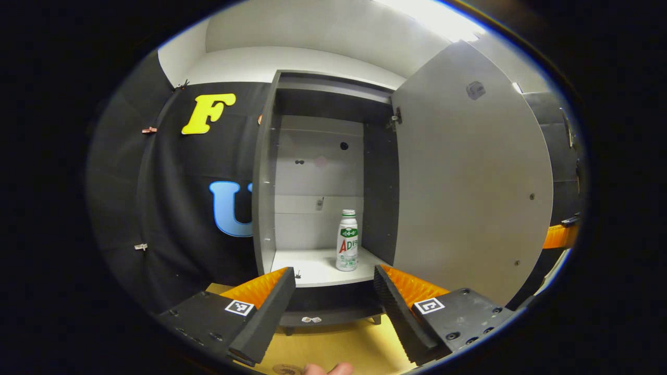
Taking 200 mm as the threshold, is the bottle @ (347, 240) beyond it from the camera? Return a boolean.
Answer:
True
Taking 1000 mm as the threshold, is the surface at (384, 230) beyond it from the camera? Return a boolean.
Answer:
False
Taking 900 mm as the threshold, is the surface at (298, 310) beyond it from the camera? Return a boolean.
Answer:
False
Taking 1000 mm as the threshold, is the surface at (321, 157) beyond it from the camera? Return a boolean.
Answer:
False
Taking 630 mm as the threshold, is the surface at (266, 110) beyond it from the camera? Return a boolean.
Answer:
False
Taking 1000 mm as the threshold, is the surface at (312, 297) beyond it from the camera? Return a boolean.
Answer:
False
